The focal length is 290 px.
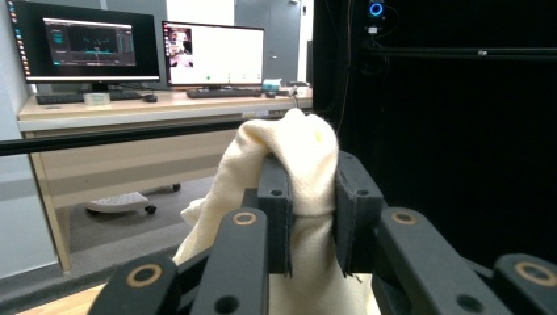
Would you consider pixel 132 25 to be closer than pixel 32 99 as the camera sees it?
No

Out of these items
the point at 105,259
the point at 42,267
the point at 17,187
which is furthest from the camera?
the point at 105,259

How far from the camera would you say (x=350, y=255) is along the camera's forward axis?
0.081m

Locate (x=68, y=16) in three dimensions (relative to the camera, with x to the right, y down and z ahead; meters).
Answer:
(-1.006, -0.678, 1.356)

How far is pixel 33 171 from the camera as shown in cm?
112.4

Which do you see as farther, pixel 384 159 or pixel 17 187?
pixel 384 159

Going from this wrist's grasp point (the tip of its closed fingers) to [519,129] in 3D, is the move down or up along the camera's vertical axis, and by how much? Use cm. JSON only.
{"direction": "up", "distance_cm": 11.2}

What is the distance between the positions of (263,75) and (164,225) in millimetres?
1151

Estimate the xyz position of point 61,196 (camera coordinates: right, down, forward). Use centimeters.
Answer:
(-95.0, 16.8, 123.4)

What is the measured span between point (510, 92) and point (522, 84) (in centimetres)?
4.2

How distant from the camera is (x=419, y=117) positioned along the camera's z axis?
4.547 feet

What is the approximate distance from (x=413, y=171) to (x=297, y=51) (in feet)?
14.796

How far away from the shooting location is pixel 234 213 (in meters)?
0.072

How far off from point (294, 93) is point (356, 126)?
0.494m

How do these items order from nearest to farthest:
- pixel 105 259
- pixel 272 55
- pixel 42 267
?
1. pixel 42 267
2. pixel 105 259
3. pixel 272 55

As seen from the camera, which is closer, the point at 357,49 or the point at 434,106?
the point at 434,106

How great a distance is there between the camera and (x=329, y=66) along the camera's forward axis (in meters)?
1.511

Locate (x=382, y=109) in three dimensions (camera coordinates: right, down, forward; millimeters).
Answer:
(576, -266, 1575)

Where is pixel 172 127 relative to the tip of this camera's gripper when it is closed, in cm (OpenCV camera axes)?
(-41.5, -12.1, 97.5)

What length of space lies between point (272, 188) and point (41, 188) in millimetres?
1456

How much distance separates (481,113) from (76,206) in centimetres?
230.7

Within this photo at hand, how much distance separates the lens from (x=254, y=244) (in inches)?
2.41

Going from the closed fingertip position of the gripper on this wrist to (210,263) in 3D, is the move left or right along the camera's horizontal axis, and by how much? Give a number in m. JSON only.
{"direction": "left", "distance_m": 0.023}

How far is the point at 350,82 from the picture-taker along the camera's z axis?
1.530 meters

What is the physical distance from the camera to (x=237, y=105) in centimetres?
156.0

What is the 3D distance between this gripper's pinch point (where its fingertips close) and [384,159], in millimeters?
1610

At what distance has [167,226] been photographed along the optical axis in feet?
5.538
